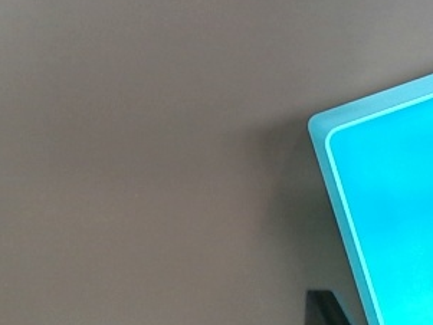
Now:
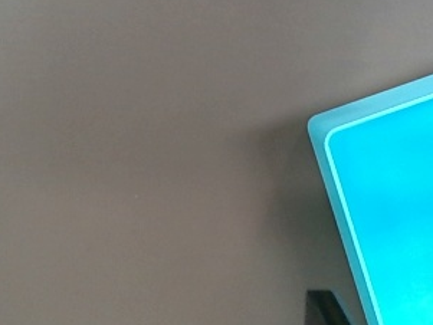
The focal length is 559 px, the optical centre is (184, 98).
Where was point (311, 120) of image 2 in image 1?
[312, 119]
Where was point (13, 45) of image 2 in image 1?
[13, 44]
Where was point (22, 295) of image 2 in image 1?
[21, 294]
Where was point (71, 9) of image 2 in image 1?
[70, 8]
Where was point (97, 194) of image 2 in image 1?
[96, 194]
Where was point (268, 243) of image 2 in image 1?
[268, 243]
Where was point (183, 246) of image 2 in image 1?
[183, 246]
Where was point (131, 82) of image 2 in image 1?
[131, 81]
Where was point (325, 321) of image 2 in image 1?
on the gripper
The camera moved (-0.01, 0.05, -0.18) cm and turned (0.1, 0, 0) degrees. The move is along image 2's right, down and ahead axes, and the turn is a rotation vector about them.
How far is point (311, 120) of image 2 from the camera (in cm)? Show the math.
In image 1: (312, 119)
Lens distortion: small
With the camera's turn undone = (312, 119) rotated by (-0.1, 0, 0) degrees = (312, 120)
Shift in x = 312 - 311 = 1 px, too small to triangulate
Depth ≈ 57.8 cm
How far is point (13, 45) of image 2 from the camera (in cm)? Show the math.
In image 1: (13, 44)
Lens distortion: small
With the camera's turn undone = (13, 44) rotated by (-0.1, 0, 0) degrees = (13, 45)
Shift in x = 13 - 13 = 0 px, too small to triangulate
Depth ≈ 55.7 cm
